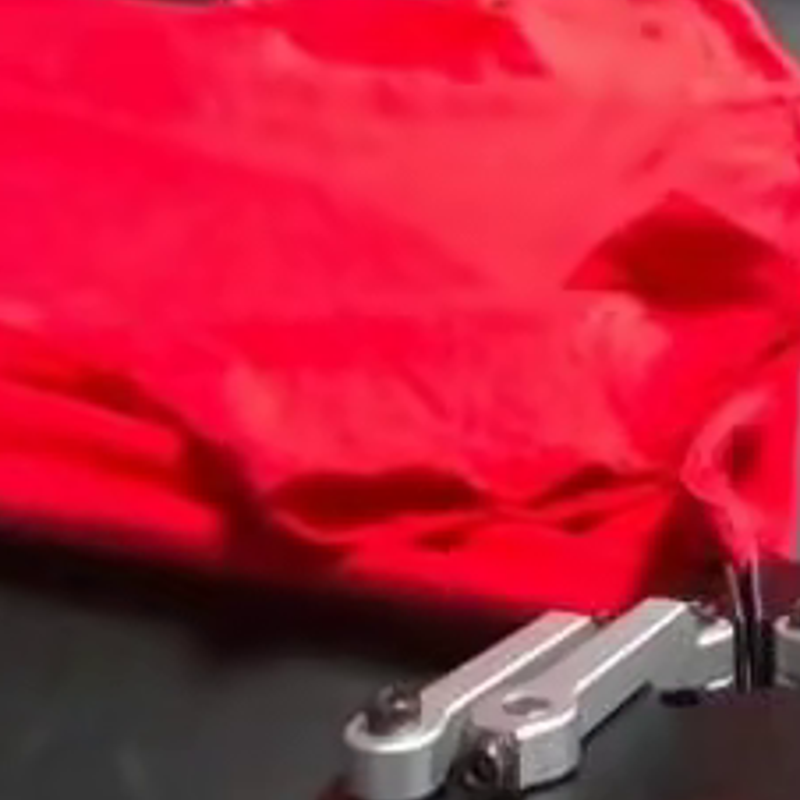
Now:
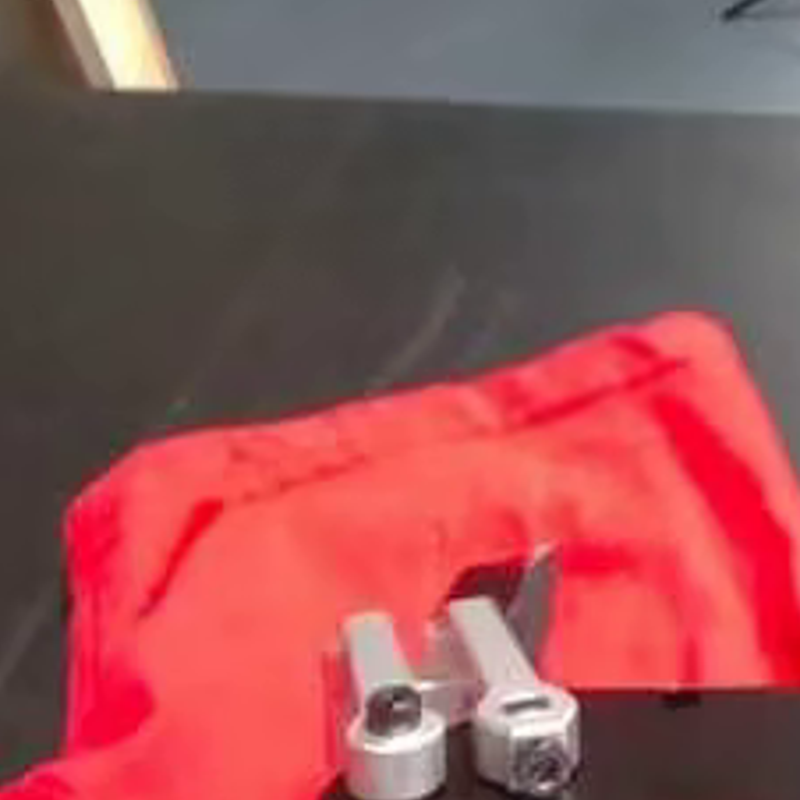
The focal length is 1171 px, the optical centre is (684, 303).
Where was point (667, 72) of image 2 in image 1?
hidden
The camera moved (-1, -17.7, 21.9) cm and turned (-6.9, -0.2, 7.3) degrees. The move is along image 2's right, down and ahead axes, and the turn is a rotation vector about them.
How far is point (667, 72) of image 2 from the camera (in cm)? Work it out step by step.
In image 1: hidden, so can't triangulate
Estimated depth: about 207.7 cm
